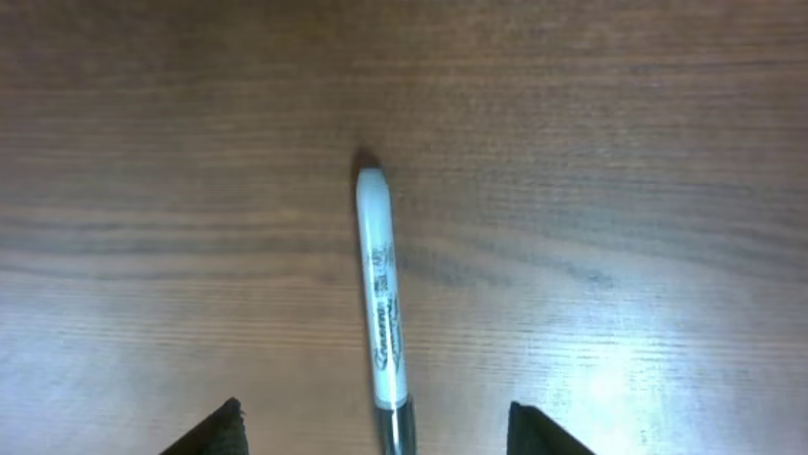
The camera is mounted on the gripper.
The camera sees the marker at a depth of 17.8 centimetres.
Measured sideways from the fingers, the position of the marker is 0.5 centimetres to the right.
